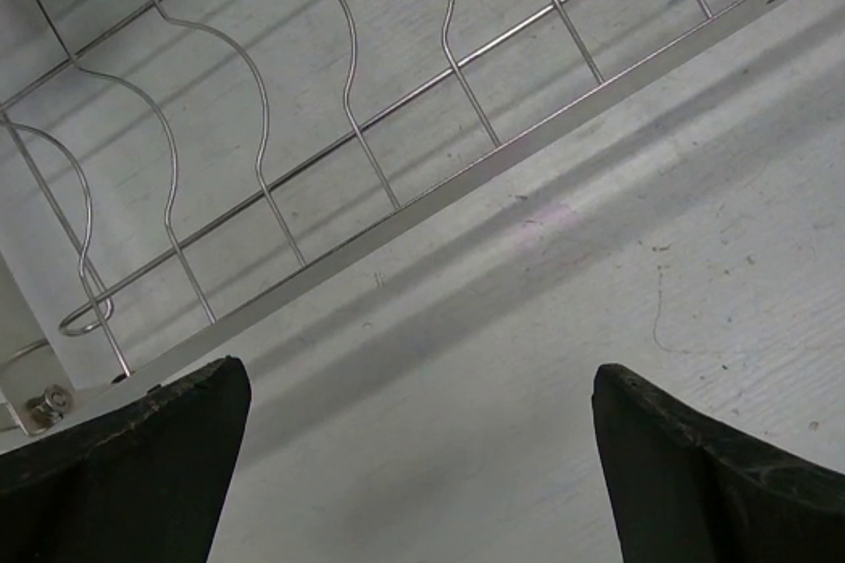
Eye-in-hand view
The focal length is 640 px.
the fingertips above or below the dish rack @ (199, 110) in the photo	below
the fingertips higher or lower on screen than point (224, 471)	higher
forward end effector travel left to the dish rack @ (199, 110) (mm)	155
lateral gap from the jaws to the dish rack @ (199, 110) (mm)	left 100
